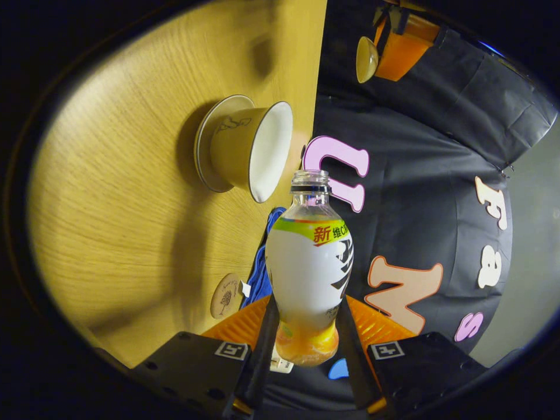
Guess how far the bottle seen at x=310, y=262 is from the lens. In centimeters, please.
10.6
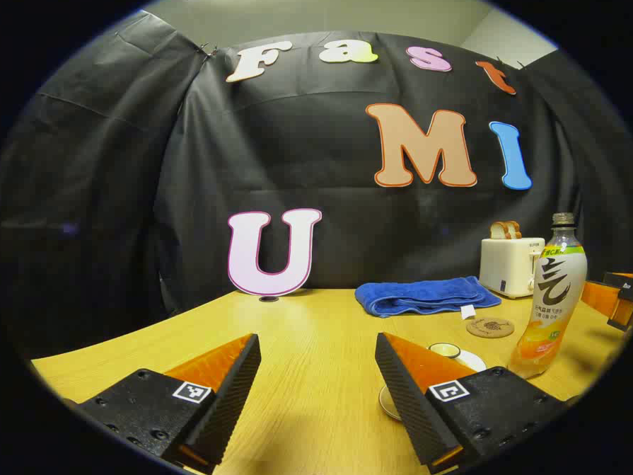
Guess how far the spot at x=324, y=362 is from the lens. In centimeters, please.
26.9
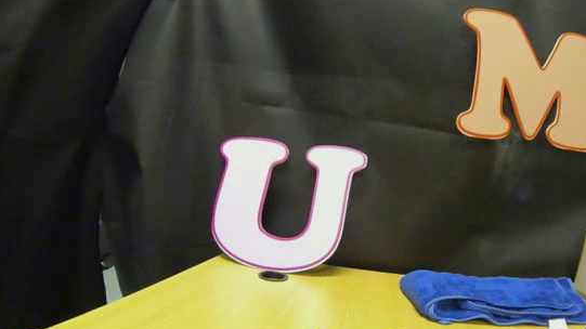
Guess how far the towel seen at x=495, y=295 is from the lens. In centimeters, please.
48.2
